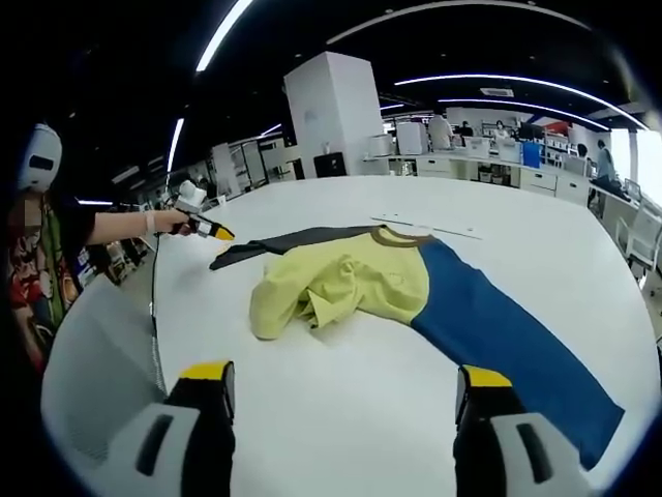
[INFO] the spot at [462, 209]-the spot at [309, 384] closer to camera: spot at [309, 384]
[INFO] the spot at [450, 208]-the spot at [279, 338] closer to camera: spot at [279, 338]
[INFO] the spot at [336, 202]-the spot at [275, 132] closer to camera: spot at [336, 202]
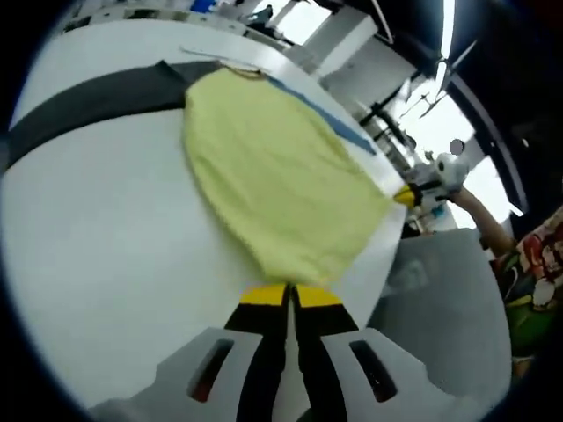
[INFO] the spot at [250, 96]-the spot at [167, 282] closer to camera: spot at [167, 282]
[INFO] the spot at [274, 271]-the spot at [357, 298] closer to camera: spot at [274, 271]
[INFO] the spot at [203, 249]-the spot at [262, 126] closer to camera: spot at [203, 249]
